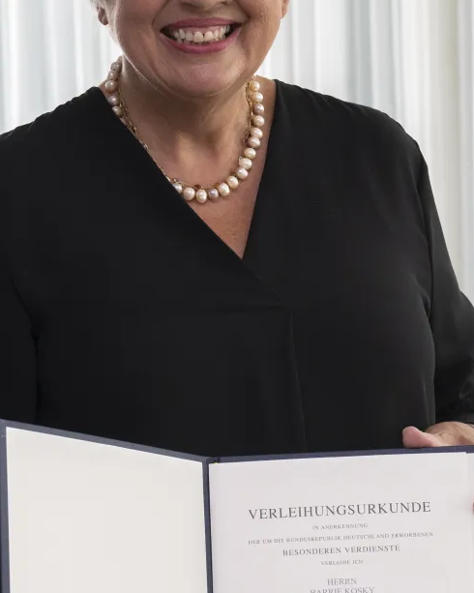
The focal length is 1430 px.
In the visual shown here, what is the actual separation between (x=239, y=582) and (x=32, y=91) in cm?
488

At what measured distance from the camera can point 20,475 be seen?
4.30ft

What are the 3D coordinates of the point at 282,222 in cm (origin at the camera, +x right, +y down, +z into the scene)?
(6, -9, 175)

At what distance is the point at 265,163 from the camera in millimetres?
1810

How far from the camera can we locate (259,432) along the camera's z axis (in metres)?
1.66

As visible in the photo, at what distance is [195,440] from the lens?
1638 millimetres

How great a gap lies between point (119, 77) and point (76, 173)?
19 cm

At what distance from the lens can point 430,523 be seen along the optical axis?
1.44m

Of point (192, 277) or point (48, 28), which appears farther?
point (48, 28)

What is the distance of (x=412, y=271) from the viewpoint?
1.81m

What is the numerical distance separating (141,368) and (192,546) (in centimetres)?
28

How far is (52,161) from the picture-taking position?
5.75 ft

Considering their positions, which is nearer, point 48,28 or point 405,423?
point 405,423

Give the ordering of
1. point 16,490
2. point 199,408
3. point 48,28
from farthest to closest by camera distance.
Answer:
point 48,28, point 199,408, point 16,490

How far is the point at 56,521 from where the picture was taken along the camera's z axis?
133 cm

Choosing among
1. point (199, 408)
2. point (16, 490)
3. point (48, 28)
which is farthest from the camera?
point (48, 28)

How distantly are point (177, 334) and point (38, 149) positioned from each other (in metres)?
0.31

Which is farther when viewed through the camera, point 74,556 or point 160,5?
point 160,5

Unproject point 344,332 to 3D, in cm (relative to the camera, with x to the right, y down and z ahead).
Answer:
(13, 4, 170)

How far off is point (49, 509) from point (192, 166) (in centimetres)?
61

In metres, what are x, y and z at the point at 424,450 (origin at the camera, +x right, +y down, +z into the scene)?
(0.18, 0.15, 1.45)

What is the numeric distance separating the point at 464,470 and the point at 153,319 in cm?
41

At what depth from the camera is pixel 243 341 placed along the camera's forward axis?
5.46 ft
